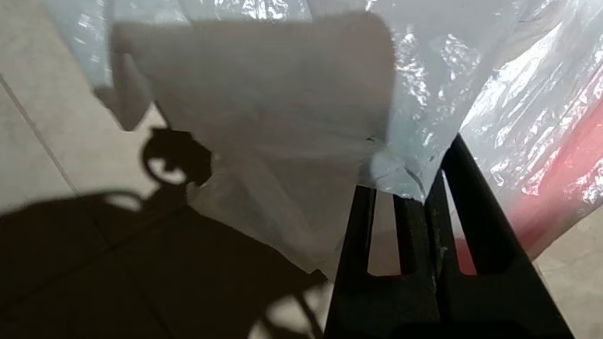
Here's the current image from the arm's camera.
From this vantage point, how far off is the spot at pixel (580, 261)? The depth is 46.2 cm.
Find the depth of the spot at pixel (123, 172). I'd say 41.5 cm.
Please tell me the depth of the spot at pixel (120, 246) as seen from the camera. About 42.2 cm.
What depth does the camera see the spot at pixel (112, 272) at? Roughly 42.4 cm from the viewpoint.
